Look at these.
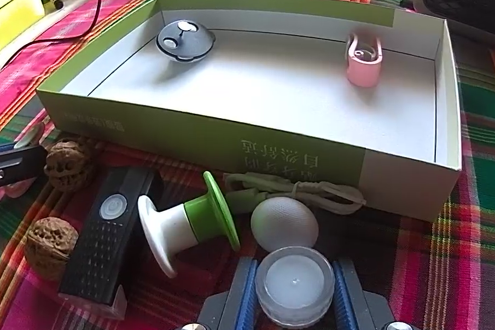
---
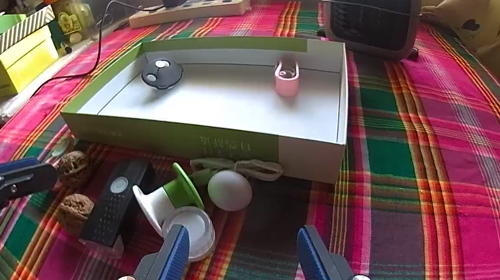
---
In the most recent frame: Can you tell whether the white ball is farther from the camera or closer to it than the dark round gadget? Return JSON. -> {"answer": "closer"}
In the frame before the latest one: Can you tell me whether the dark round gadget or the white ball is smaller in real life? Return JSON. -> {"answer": "white ball"}
